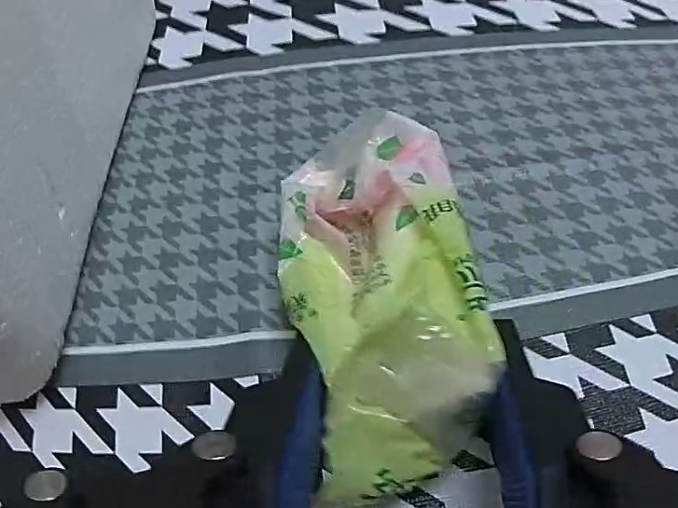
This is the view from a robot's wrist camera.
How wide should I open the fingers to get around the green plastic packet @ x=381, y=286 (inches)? 1.5
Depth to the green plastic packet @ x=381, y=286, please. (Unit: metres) 0.105
